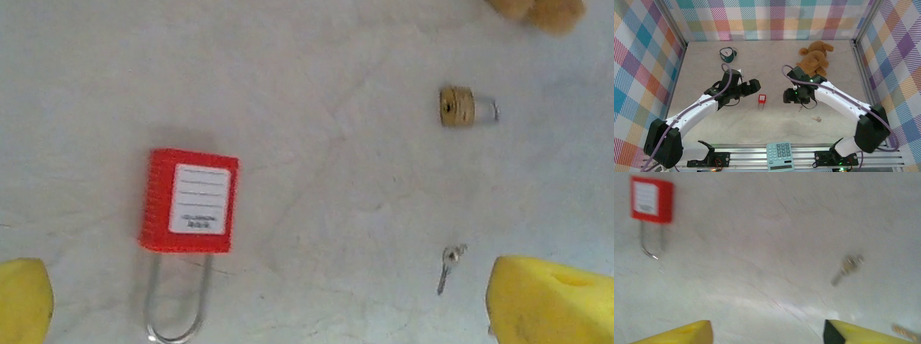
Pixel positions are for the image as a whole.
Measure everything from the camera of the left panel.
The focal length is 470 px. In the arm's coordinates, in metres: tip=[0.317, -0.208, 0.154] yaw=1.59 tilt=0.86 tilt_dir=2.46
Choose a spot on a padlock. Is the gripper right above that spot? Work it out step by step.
Padlock: at (187, 198)
Spot straight below the gripper: (79, 231)
Error right in the image ≈ 0.040 m
Error up in the image ≈ 0.013 m
Image right, in the arm's axes = (cos(yaw), sin(yaw)) = (cos(1.59), sin(1.59)) = (-0.019, 1.000)
Image up, in the arm's axes = (-sin(yaw), cos(yaw)) = (-1.000, -0.019)
Move = error right × image right + error up × image up = 0.040 × (-0.019, 1.000) + 0.013 × (-1.000, -0.019) = (-0.014, 0.040) m
Target = tip + move = (0.317, -0.208) + (-0.014, 0.040) = (0.303, -0.168) m
Distance to move = √((-0.014)² + 0.040²) = 0.042 m
Lined up (within 0.02 m)? 0.042 ≥ 0.02, so no
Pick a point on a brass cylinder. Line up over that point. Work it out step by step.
Brass cylinder: at (468, 107)
Spot straight below the gripper: (79, 231)
Error right in the image ≈ 0.271 m
Error up in the image ≈ 0.074 m
Image right, in the arm's axes = (cos(yaw), sin(yaw)) = (cos(1.59), sin(1.59)) = (-0.019, 1.000)
Image up, in the arm's axes = (-sin(yaw), cos(yaw)) = (-1.000, -0.019)
Move = error right × image right + error up × image up = 0.271 × (-0.019, 1.000) + 0.074 × (-1.000, -0.019) = (-0.079, 0.270) m
Target = tip + move = (0.317, -0.208) + (-0.079, 0.270) = (0.238, 0.062) m
Distance to move = √((-0.079)² + 0.270²) = 0.281 m
Lined up before the move (within 0.02 m)? 0.281 ≥ 0.02, so no
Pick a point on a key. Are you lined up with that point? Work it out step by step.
Key: at (450, 266)
Spot straight below the gripper: (79, 231)
Error right in the image ≈ 0.264 m
Error up in the image ≈ -0.043 m
Image right, in the arm's axes = (cos(yaw), sin(yaw)) = (cos(1.59), sin(1.59)) = (-0.019, 1.000)
Image up, in the arm's axes = (-sin(yaw), cos(yaw)) = (-1.000, -0.019)
Move = error right × image right + error up × image up = 0.264 × (-0.019, 1.000) + (-0.043) × (-1.000, -0.019) = (0.038, 0.265) m
Target = tip + move = (0.317, -0.208) + (0.038, 0.265) = (0.355, 0.057) m
Distance to move = √(0.038² + 0.265²) = 0.268 m
Lined up (within 0.02 m)? 0.268 ≥ 0.02, so no
